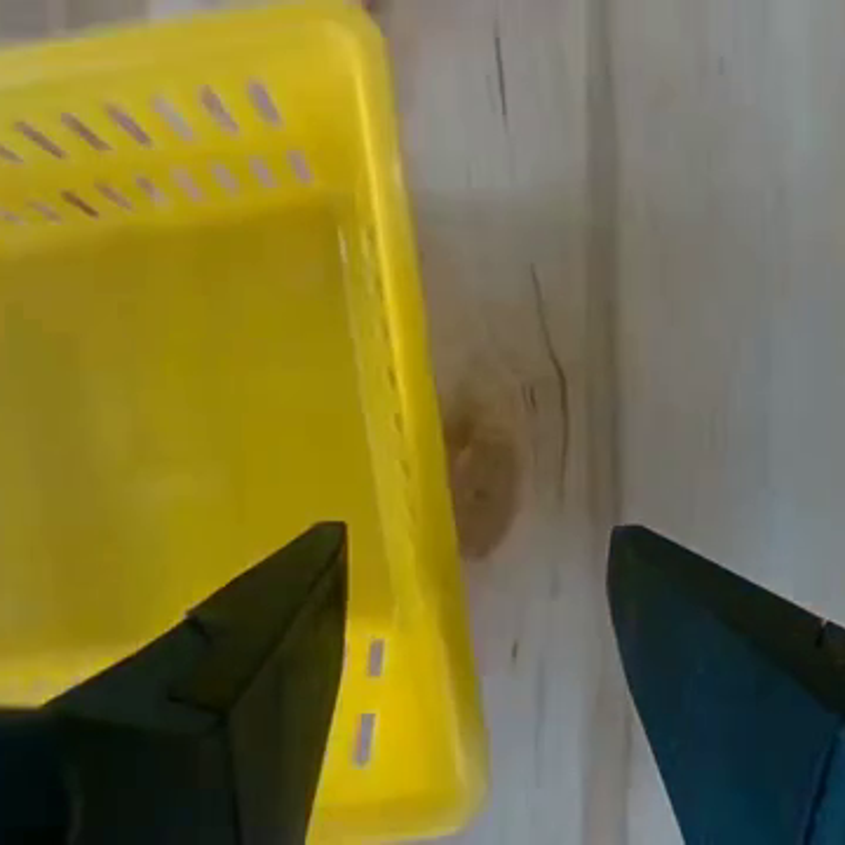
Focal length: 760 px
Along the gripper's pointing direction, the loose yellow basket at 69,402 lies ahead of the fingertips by 2.2 inches.
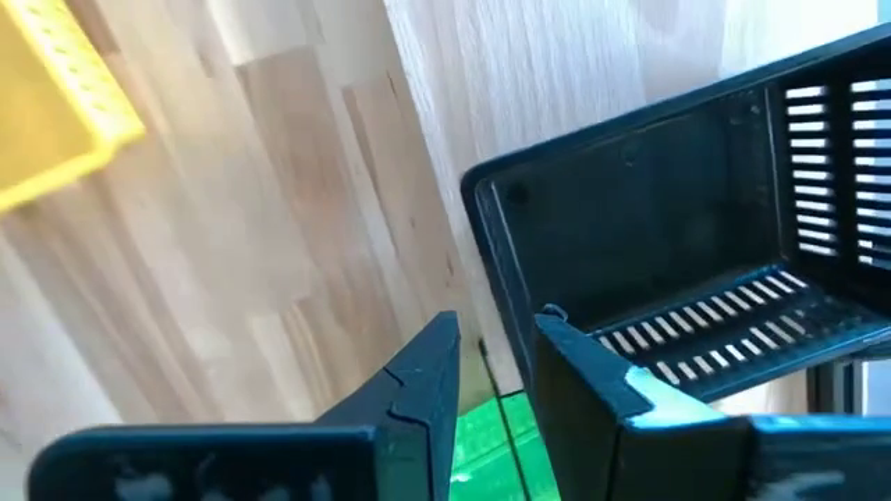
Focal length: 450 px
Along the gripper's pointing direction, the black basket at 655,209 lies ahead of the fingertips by 4.0 inches.
